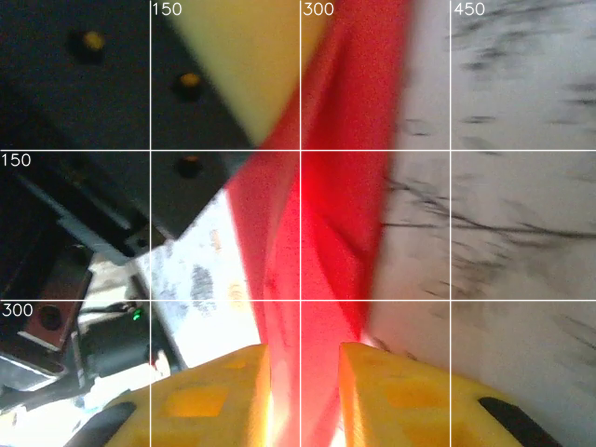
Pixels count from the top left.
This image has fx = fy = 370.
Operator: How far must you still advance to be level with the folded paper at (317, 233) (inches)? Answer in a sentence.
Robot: Along the gripper's pointing direction, the folded paper at (317, 233) lies ahead of the fingertips by 0.9 in.
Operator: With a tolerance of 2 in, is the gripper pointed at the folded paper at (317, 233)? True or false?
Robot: true
